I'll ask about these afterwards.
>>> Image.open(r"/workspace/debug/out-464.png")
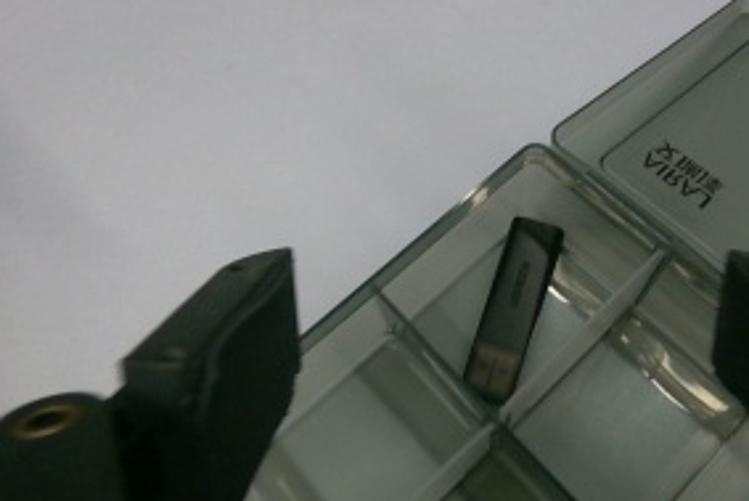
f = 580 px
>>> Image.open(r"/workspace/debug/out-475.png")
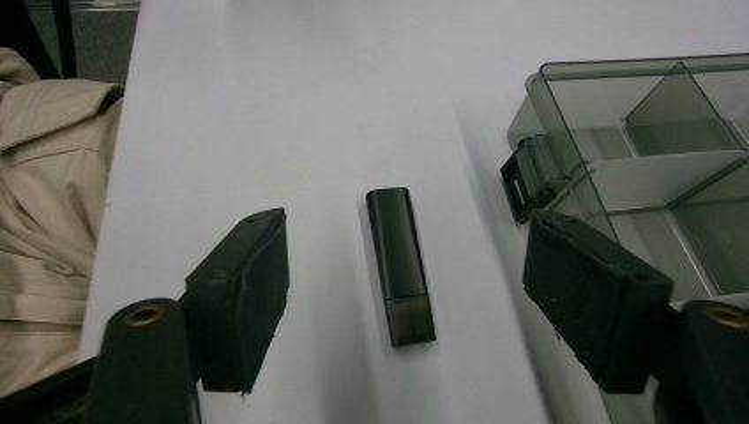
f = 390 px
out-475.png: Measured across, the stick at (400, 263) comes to sixteen millimetres.
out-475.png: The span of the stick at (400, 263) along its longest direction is sixty millimetres.
